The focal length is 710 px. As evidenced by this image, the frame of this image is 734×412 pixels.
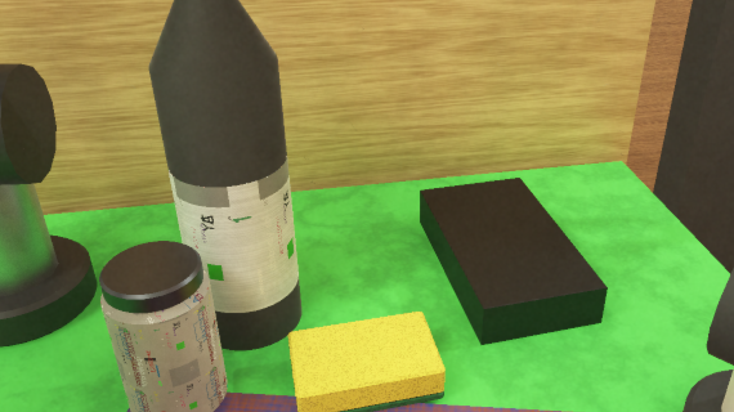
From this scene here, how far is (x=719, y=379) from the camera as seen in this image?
0.50 meters

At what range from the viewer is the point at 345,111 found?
2.577 feet

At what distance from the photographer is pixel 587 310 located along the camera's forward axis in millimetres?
596

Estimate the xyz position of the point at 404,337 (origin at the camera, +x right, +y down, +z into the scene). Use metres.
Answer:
(0.030, 0.103, 0.555)

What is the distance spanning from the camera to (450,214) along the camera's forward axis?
0.69m

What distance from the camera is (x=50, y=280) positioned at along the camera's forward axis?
0.63 meters

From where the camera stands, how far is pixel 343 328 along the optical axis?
0.57 meters

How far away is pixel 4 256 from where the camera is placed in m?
0.60

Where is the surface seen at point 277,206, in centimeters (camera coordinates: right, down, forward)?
(-6.7, 0.0, 54.9)

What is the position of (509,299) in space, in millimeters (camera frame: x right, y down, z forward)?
(117, 77, 578)

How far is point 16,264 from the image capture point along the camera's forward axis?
607 mm

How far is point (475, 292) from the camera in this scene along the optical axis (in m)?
0.59
